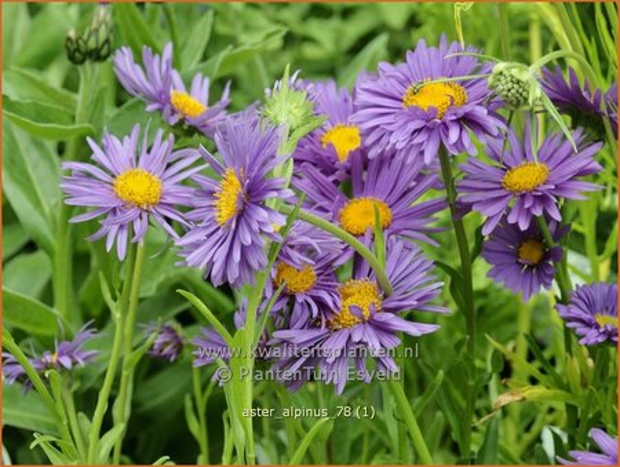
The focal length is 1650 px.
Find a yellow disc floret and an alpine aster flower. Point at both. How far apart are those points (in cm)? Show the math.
Yellow disc floret: pixel (434, 97), depth ≈ 40.8 cm
Alpine aster flower: pixel (236, 203), depth ≈ 36.9 cm
Difference in the image plane ≈ 5.4 cm
Depth difference = 40.8 - 36.9 = 3.9 cm
Distance = √(difference in the image plane² + depth difference²) = √(5.4² + 3.9²) = 6.7 cm
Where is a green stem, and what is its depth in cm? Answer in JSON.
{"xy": [467, 288], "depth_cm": 41.7}
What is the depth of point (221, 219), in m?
0.376
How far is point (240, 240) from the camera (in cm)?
36.8
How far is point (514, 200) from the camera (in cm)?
42.0
